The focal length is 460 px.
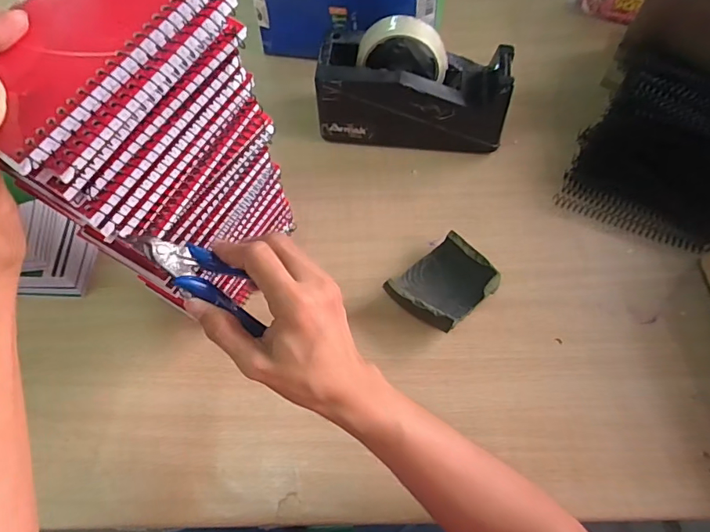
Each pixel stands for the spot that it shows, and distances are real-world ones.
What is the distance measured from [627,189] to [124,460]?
24.04 inches

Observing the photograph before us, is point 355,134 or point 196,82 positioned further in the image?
point 355,134

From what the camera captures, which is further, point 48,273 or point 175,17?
point 48,273

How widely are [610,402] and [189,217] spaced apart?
0.419m

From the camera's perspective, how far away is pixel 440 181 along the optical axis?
1.786 ft

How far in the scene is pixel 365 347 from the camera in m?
0.464

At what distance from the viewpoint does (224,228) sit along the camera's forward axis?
369 mm

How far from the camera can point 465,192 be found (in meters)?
0.540

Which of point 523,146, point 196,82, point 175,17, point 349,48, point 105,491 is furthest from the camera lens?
point 523,146

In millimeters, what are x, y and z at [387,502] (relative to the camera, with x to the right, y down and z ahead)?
(28, 210, 393)

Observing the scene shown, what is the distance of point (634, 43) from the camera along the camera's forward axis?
59.5 cm

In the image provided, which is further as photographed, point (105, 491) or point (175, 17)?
point (105, 491)

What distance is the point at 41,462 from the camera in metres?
0.426

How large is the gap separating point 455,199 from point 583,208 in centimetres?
14.3

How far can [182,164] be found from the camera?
28.9 cm

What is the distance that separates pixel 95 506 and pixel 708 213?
678 millimetres

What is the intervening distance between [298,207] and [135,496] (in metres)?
0.339

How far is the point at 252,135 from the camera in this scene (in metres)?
0.339

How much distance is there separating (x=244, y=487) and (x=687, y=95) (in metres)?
0.618

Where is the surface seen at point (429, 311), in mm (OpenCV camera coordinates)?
(72, 45, 444)

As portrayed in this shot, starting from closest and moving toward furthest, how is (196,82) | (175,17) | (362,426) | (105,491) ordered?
(175,17) < (196,82) < (362,426) < (105,491)

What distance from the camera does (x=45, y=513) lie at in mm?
399

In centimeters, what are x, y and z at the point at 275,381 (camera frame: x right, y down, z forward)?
(-5.0, 7.3, 28.3)
